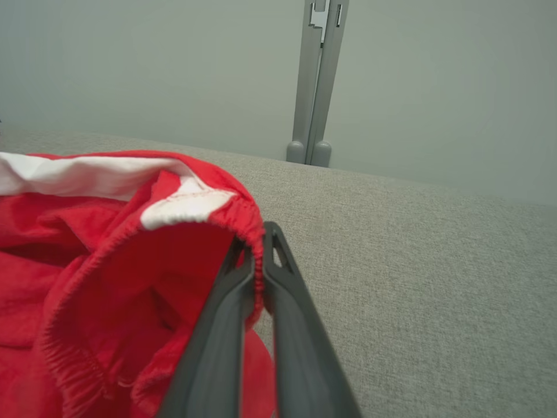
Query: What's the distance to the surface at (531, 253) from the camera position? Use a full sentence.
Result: The surface at (531, 253) has a depth from the camera of 26 cm.
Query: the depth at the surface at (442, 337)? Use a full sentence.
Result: The surface at (442, 337) has a depth from the camera of 19 cm.
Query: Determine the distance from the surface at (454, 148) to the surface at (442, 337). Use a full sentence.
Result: The Euclidean distance from the surface at (454, 148) to the surface at (442, 337) measures 52 cm.
